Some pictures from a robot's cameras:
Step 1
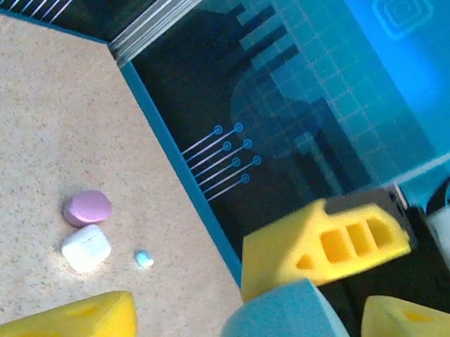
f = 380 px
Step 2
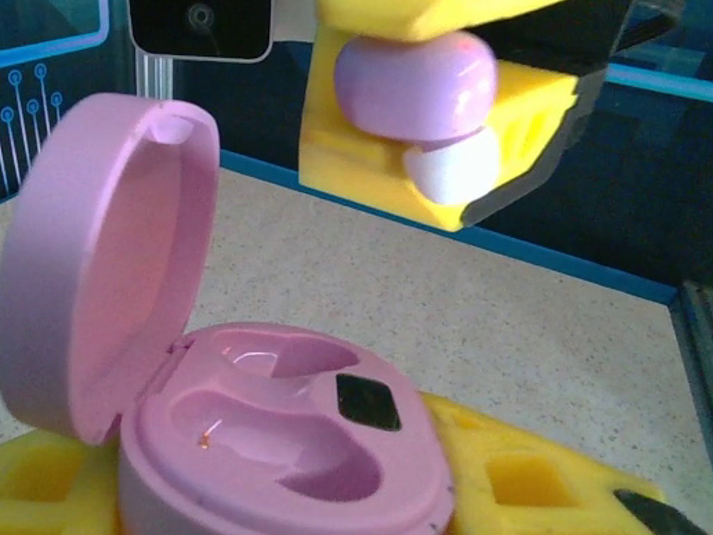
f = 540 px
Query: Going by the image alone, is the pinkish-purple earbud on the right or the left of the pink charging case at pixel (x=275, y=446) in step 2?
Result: right
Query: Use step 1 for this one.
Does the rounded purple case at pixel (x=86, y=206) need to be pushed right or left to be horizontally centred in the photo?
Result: right
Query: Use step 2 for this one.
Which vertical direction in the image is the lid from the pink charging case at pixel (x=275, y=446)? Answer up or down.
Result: up
